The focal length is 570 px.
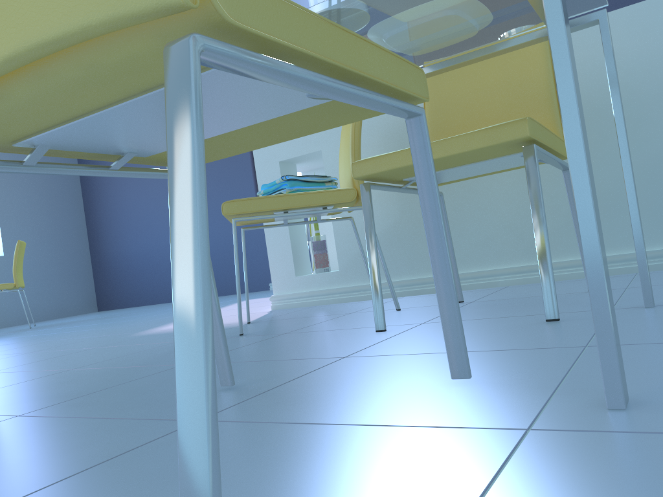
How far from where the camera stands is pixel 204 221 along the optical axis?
323 millimetres

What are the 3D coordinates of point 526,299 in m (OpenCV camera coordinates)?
(0.50, 0.13, 1.47)

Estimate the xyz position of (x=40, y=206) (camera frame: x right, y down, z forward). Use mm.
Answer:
(-3114, -454, 6143)

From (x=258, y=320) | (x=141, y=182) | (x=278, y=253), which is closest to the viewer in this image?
(x=258, y=320)

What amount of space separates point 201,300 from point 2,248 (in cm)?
631

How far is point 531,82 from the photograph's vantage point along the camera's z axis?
1422 mm

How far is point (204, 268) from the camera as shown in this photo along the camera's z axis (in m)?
0.32

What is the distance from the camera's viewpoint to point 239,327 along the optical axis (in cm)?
160

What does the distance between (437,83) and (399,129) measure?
22.1 inches

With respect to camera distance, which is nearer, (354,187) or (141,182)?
(354,187)

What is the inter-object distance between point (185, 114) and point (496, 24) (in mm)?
955

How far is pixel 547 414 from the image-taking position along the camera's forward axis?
521 mm

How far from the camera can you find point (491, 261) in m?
1.98

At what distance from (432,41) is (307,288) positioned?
4.56ft

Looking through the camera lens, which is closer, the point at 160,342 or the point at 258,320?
the point at 160,342

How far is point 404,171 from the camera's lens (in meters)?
1.25

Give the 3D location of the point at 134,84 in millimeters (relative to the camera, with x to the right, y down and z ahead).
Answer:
(-159, -133, 465)

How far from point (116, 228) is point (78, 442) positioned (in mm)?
6019

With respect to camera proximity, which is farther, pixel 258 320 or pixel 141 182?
pixel 141 182

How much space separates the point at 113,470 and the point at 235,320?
1.66 m

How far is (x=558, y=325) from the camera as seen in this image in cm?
99

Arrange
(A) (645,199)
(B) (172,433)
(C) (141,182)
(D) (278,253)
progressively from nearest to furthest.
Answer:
(B) (172,433) < (A) (645,199) < (D) (278,253) < (C) (141,182)

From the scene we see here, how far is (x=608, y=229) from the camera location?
179 centimetres
